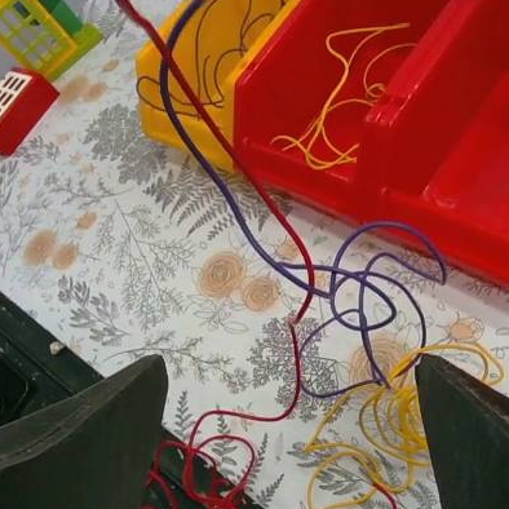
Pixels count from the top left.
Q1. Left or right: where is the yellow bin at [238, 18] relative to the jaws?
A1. left

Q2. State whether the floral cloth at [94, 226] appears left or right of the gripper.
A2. left

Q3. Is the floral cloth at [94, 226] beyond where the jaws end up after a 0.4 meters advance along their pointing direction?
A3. no

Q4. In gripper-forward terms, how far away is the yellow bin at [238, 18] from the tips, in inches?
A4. around 15.8 inches

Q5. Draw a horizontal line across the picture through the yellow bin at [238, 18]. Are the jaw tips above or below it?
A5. below

